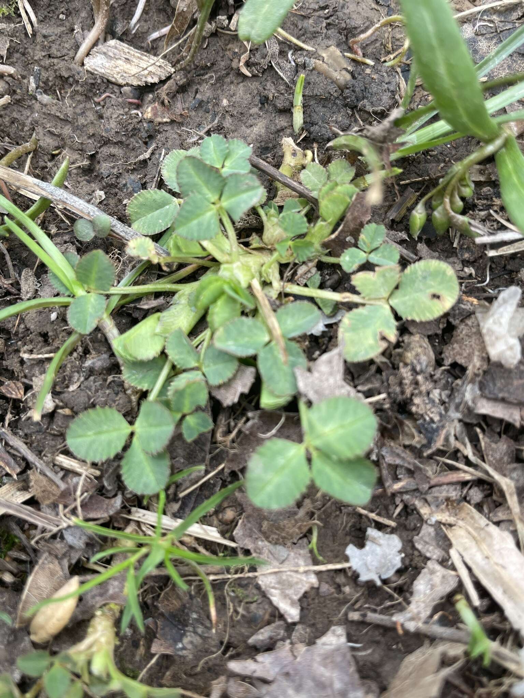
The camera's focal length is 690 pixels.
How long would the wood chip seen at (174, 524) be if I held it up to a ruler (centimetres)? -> 2.4 cm.
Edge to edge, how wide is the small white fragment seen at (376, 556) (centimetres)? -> 1.1 cm.
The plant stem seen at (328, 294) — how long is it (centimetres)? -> 2.2 cm.
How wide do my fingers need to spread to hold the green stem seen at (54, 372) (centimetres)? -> 0.2 cm.
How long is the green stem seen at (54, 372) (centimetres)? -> 2.0 cm.
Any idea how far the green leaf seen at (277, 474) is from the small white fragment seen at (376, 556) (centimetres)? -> 2.9 cm.
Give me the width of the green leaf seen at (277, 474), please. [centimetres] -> 1.3 cm.
